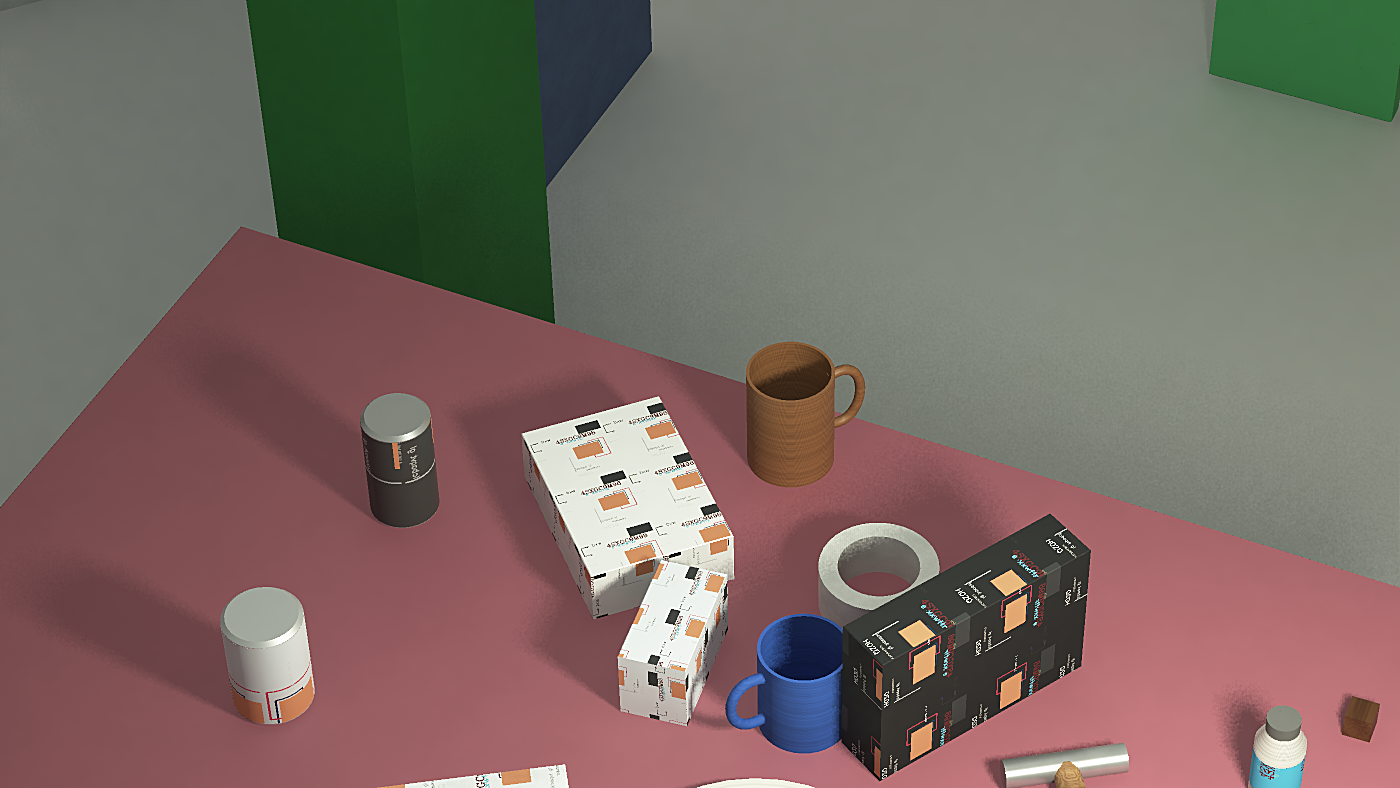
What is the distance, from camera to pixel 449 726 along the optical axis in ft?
10.315

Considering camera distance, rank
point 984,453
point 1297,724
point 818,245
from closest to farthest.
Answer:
point 1297,724 → point 984,453 → point 818,245

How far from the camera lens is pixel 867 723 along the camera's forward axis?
3.057 meters

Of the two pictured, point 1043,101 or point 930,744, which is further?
point 1043,101

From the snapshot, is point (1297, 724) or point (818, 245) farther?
point (818, 245)

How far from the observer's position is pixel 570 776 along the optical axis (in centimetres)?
309.9

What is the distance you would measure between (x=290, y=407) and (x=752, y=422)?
0.470m

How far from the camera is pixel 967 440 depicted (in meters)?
4.614

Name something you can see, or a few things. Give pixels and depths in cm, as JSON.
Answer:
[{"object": "can", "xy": [267, 655], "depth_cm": 308.1}, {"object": "block", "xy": [1360, 719], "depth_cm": 309.6}]

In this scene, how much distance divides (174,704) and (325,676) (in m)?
0.138

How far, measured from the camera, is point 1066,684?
10.387ft

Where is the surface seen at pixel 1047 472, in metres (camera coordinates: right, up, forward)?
(0.454, -0.102, 4.569)

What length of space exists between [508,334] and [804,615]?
0.563 m

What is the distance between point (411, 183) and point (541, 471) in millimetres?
938

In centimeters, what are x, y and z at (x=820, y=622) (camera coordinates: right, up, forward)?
(10.7, -20.3, 310.6)

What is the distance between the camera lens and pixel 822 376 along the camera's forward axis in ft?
10.968

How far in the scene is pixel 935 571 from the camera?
10.514ft

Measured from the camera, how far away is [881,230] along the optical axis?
4922 mm
